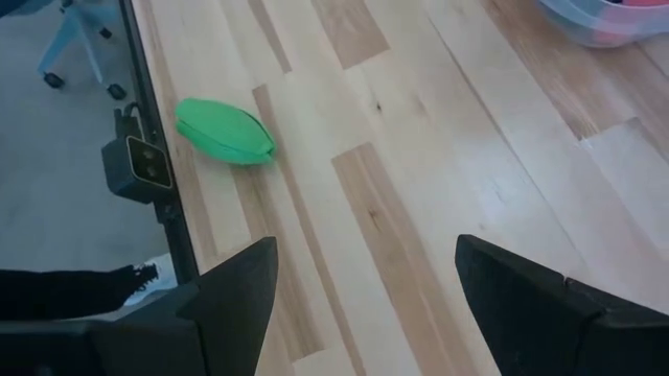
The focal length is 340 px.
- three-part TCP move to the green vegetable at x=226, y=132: 3.9 inches left, 0.1 inches up, 7.1 inches forward
